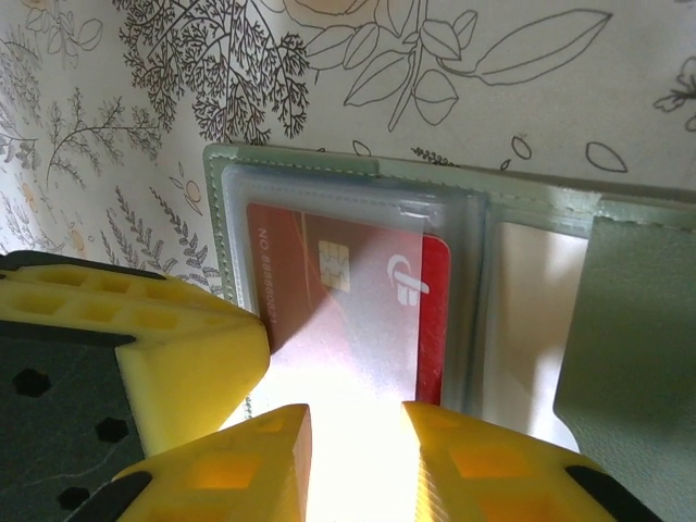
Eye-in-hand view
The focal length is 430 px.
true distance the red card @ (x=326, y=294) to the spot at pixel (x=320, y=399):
1.3 in
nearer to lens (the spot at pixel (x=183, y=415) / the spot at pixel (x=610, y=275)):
The spot at pixel (x=610, y=275)
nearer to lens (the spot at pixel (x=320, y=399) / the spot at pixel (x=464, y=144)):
The spot at pixel (x=464, y=144)
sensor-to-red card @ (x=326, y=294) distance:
3.9 in
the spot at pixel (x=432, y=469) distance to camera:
2.5 in
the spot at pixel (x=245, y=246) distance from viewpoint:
4.4 in
